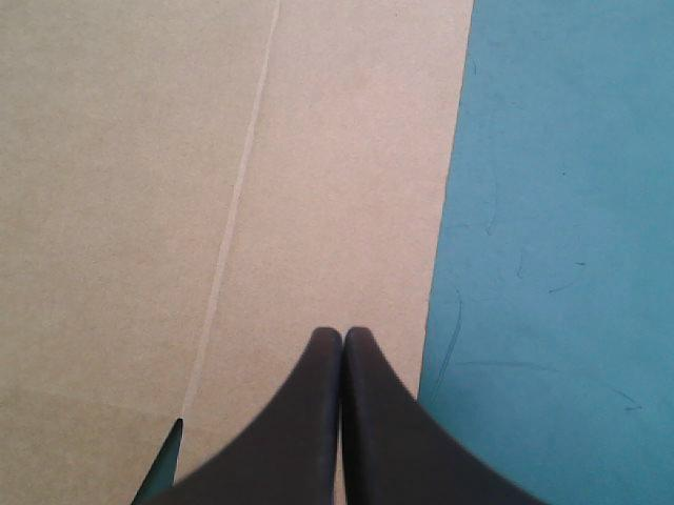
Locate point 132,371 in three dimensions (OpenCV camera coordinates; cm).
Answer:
(-9.4, 6.6, 24.1)

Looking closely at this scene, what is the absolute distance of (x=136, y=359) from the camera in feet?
0.795

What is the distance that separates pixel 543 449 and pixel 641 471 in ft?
0.132

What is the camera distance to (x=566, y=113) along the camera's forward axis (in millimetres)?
254

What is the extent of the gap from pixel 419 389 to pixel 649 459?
3.87 inches

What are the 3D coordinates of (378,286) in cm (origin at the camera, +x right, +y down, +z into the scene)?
(2.0, 2.7, 24.3)

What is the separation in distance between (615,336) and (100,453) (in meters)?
0.234

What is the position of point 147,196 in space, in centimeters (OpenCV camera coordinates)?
(-9.3, -1.6, 25.9)

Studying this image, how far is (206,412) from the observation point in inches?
9.27

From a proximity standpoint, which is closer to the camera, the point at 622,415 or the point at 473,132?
the point at 622,415

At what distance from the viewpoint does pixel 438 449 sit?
73 millimetres

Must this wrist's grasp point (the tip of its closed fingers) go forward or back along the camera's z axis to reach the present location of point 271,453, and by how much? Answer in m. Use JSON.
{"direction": "back", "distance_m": 0.052}

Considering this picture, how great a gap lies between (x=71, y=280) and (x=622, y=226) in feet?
0.855

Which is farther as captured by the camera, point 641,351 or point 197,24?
point 197,24

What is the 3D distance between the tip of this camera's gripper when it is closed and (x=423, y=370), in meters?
0.122

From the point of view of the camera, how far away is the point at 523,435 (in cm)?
22.6

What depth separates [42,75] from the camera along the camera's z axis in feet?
0.906

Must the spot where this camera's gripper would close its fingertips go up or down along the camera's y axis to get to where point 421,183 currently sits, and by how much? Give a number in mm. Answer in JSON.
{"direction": "up", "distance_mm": 54}

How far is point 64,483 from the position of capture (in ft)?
0.764

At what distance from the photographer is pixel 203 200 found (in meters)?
0.257

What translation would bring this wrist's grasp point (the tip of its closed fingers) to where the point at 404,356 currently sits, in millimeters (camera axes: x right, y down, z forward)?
(30, 26, 113)

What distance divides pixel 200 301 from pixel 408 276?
0.098 metres

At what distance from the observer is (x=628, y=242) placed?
0.785ft

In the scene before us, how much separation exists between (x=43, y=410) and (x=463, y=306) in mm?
198
